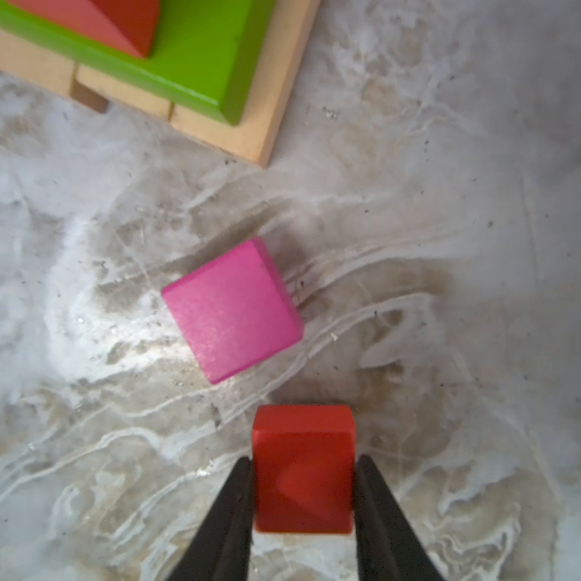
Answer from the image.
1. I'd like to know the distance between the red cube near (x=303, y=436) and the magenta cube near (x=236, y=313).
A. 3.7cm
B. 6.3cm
A. 3.7cm
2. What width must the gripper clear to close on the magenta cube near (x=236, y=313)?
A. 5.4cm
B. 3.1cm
B. 3.1cm
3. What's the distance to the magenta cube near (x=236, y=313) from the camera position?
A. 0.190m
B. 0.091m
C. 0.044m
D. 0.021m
B. 0.091m
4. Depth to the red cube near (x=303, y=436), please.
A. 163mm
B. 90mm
B. 90mm
